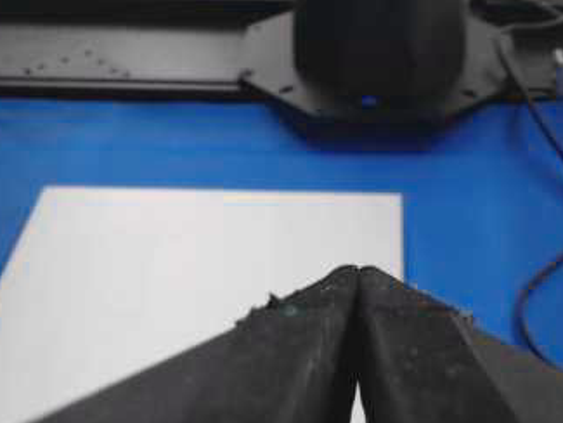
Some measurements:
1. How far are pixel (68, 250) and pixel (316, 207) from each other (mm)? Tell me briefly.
About 148 mm apart.
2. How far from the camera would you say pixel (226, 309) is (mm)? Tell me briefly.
Approximately 577 mm.
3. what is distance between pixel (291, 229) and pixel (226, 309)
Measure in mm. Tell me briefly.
About 86 mm apart.
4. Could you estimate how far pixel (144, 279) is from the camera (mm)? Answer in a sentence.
I'd say 603 mm.
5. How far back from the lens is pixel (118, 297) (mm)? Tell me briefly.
Somewhere near 590 mm.
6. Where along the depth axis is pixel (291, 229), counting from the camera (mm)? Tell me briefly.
645 mm, roughly.
